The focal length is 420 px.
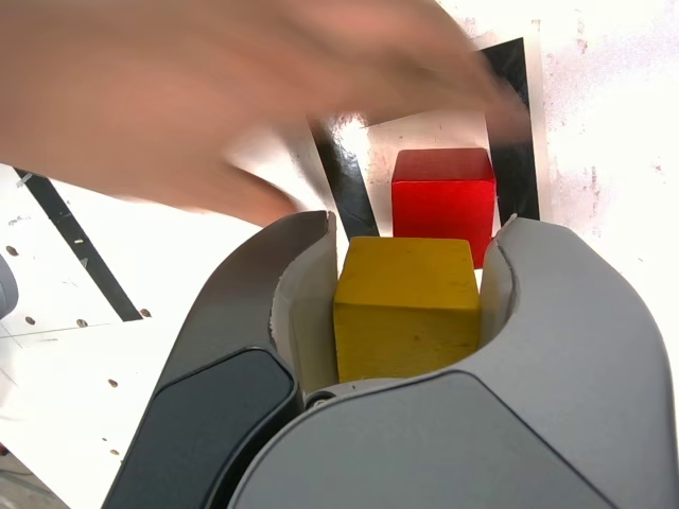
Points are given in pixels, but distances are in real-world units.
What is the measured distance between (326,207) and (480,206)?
0.094 metres

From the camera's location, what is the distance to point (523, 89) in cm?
17.2

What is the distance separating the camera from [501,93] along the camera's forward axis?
0.574 ft

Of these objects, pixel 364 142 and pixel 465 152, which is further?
pixel 364 142

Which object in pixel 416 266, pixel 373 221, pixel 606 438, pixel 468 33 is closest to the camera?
pixel 606 438

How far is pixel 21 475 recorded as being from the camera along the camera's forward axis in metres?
2.271

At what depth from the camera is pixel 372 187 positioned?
0.209 meters

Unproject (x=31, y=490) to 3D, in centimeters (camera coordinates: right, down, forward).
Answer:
(-173.8, 134.0, 234.0)

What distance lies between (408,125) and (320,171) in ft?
0.161

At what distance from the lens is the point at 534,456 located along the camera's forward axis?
0.051m

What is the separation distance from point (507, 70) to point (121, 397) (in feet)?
1.249

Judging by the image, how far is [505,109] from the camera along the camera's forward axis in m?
0.178

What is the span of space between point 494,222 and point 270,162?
0.386ft

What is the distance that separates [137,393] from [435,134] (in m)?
0.323

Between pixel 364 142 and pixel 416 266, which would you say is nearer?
pixel 416 266

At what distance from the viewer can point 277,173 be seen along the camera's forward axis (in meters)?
0.216

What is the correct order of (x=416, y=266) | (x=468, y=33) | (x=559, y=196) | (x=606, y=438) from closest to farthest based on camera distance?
(x=606, y=438)
(x=416, y=266)
(x=468, y=33)
(x=559, y=196)

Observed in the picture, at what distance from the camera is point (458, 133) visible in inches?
7.36

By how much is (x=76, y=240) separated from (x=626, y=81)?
313 millimetres

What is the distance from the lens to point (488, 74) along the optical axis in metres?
0.173

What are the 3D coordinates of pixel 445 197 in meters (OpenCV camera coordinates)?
(0.039, -0.021, 0.148)

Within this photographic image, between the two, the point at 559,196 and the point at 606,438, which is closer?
the point at 606,438

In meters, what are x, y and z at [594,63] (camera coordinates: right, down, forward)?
(0.102, -0.076, 0.162)
